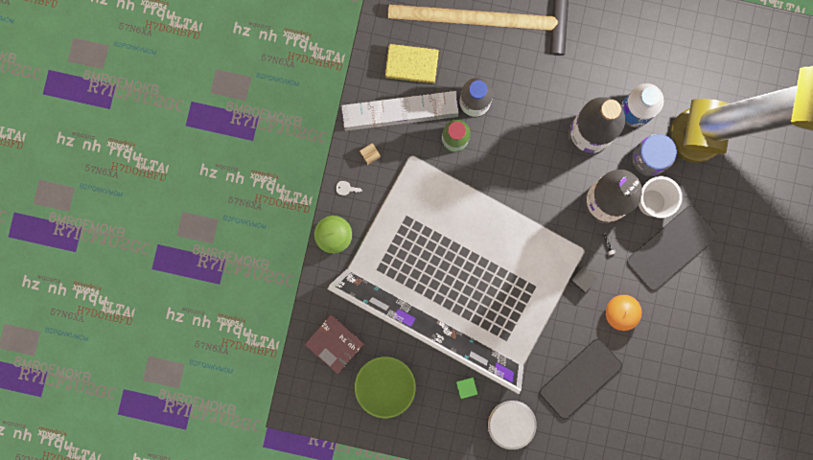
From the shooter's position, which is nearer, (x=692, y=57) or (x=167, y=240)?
(x=692, y=57)

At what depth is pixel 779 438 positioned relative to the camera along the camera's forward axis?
2740 mm

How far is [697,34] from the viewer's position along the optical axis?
9.160 ft

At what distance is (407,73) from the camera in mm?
2756

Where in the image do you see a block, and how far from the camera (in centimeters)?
(584, 279), 272.8 centimeters

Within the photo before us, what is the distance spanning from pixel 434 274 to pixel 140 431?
1.06 m

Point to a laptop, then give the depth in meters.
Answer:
(460, 271), 2.750 meters

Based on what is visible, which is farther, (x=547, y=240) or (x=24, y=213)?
(x=24, y=213)

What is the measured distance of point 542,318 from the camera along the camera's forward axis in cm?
274.4

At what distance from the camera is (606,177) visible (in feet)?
8.44

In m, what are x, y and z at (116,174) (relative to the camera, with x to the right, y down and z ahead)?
(-0.661, -0.126, 3.539)

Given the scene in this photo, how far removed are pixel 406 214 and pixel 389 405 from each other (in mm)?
340

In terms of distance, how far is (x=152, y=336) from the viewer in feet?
11.52

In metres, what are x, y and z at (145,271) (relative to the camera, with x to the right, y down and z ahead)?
(-0.593, 0.095, 3.523)

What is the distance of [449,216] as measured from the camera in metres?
2.76

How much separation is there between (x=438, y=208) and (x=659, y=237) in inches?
15.54

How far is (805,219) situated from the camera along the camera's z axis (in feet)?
9.08

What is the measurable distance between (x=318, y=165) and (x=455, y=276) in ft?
2.86

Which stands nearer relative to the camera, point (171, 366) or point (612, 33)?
point (612, 33)
